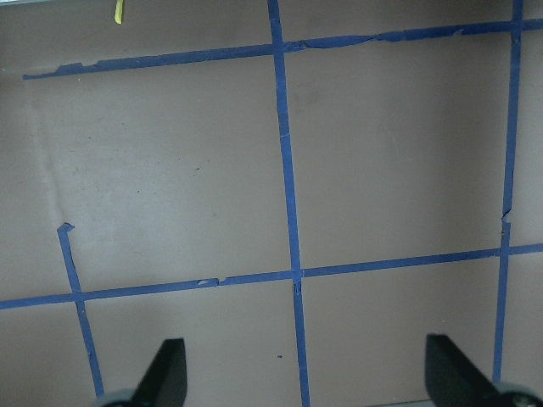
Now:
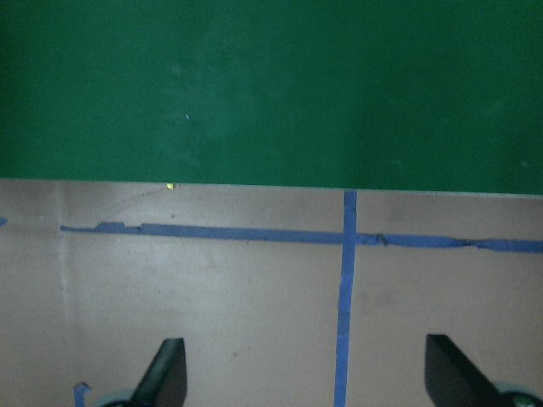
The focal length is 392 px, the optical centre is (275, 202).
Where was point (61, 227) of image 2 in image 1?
[23, 76]
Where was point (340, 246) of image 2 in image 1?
[271, 56]
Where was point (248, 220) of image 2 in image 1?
[191, 44]
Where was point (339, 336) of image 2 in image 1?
[282, 137]
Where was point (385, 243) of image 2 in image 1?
[307, 48]
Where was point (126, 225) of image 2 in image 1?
[84, 64]
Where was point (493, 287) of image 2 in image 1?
[394, 73]
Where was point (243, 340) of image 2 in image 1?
[204, 155]
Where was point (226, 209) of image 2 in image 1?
[171, 36]
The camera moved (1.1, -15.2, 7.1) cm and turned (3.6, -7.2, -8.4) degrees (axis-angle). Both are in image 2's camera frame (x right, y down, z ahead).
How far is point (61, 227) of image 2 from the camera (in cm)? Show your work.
Match in image 1: (23, 76)
Lens distortion: small
Without the rotation = (23, 76) rotated by (-3.6, 7.2, 8.4) degrees = (109, 81)
Disparity in y = 81 - 227 = -146 px
Pixels from centre = 81 - 202 = -121 px
Depth = (focal length * move down - pixels from centre * move ahead) / disparity = (392 * (-15.2) - (-121) * 7.1) / (-146) = (-5958.4 - (-859.1)) / (-146) = -5099.3 / (-146) = 34.9 cm
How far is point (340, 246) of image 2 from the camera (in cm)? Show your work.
Match in image 1: (271, 56)
Lens distortion: small
Without the rotation = (271, 56) rotated by (-3.6, 7.2, 8.4) degrees = (339, 87)
Disparity in y = 87 - 246 = -159 px
Pixels from centre = 87 - 202 = -115 px
Depth = (focal length * move down - pixels from centre * move ahead) / disparity = (392 * (-15.2) - (-115) * 7.1) / (-159) = (-5958.4 - (-816.5)) / (-159) = -5141.9 / (-159) = 32.3 cm
